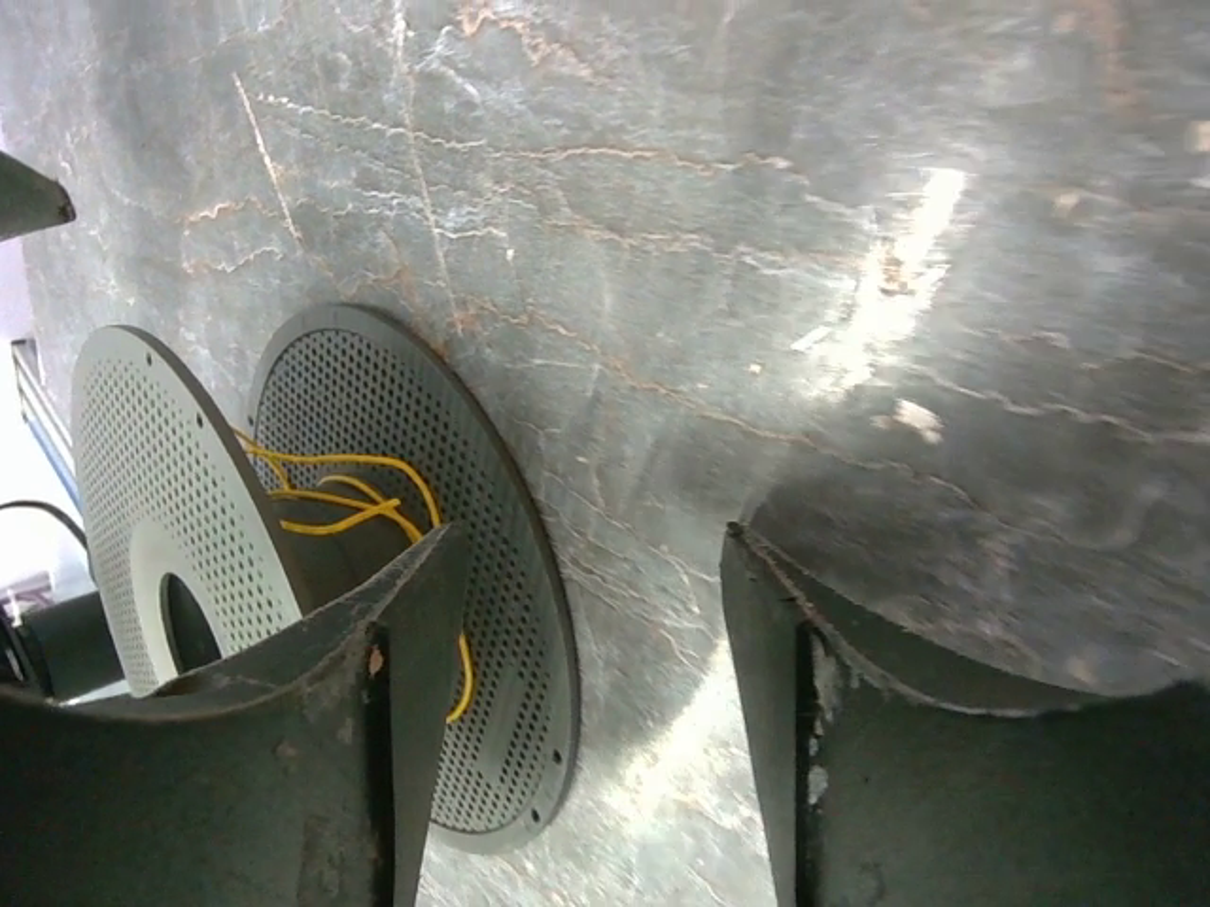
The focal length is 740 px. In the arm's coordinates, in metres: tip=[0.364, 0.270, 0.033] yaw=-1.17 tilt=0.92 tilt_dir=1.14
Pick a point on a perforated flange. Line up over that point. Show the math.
Perforated flange: pixel (346, 382)
Where the gripper would land: (661, 515)
Offset right in the image ≈ -0.134 m
Offset up in the image ≈ 0.017 m
Image right, in the arm's axes = (cos(yaw), sin(yaw)) = (cos(-1.17), sin(-1.17)) = (0.390, -0.921)
Image up, in the arm's axes = (-sin(yaw), cos(yaw)) = (0.921, 0.390)
Move = offset right * image right + offset up * image up = -0.134 * (0.390, -0.921) + 0.017 * (0.921, 0.390) = (-0.037, 0.130) m
New position = tip + move = (0.364, 0.270) + (-0.037, 0.130) = (0.327, 0.400) m
Length of the move = sqrt((-0.037)^2 + 0.130^2) = 0.135 m
Lined up before the move (within 0.02 m)? 0.135 >= 0.02, so no
